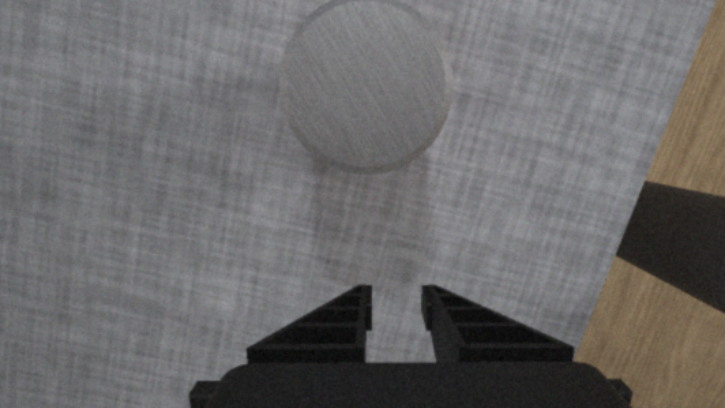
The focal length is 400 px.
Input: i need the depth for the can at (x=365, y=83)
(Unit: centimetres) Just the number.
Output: 16.6
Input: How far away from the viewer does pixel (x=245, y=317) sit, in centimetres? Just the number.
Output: 30.6
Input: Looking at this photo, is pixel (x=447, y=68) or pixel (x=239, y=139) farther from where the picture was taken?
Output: pixel (x=239, y=139)
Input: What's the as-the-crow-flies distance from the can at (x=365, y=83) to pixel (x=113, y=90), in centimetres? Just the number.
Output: 20.2
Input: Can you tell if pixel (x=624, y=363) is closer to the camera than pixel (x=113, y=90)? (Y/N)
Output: N
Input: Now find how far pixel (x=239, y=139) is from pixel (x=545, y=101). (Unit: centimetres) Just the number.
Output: 21.5
